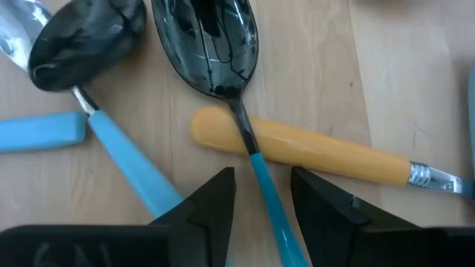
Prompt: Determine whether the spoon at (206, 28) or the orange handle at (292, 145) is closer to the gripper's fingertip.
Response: My pick is the orange handle.

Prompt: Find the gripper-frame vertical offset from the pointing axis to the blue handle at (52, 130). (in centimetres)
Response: Around 2.5 centimetres up, I think.

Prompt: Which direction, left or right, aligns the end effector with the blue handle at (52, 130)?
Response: Pretty sure it's left.

